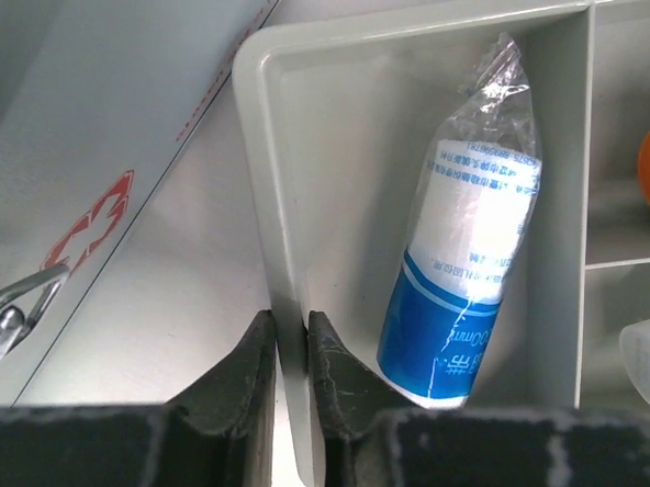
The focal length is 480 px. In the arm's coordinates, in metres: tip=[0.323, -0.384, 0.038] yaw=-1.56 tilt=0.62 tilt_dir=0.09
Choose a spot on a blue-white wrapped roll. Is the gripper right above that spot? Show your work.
Blue-white wrapped roll: pixel (467, 263)
Spot straight below the gripper: (296, 297)
Offset right in the picture ~ 0.048 m
Offset up in the picture ~ 0.022 m
Picture right, in the arm's axes = (cos(yaw), sin(yaw)) = (cos(-1.56), sin(-1.56)) = (0.011, -1.000)
Picture up, in the arm's axes = (-sin(yaw), cos(yaw)) = (1.000, 0.011)
Move = offset right * picture right + offset up * picture up = 0.048 * (0.011, -1.000) + 0.022 * (1.000, 0.011) = (0.023, -0.048) m
Goal = tip + move = (0.323, -0.384) + (0.023, -0.048) = (0.346, -0.432) m
Length of the move = sqrt(0.023**2 + (-0.048)**2) = 0.053 m
Lined up (within 0.02 m)? 0.053 >= 0.02, so no
